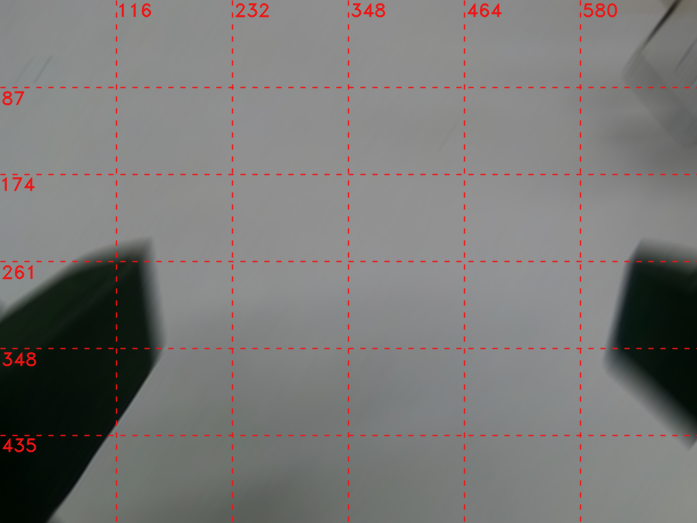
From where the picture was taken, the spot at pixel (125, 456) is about 0.13 m away.
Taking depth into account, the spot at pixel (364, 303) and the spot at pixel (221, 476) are 0.07 m apart.
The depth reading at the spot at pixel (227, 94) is 0.23 m.
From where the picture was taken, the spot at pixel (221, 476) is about 0.13 m away.
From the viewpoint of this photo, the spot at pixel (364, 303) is 0.17 m away.
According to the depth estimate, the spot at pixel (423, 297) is 0.18 m from the camera.
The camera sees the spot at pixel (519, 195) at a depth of 0.22 m.
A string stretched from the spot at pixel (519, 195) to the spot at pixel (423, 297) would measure 0.08 m.
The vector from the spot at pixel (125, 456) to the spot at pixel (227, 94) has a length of 0.17 m.
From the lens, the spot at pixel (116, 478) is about 0.12 m away.
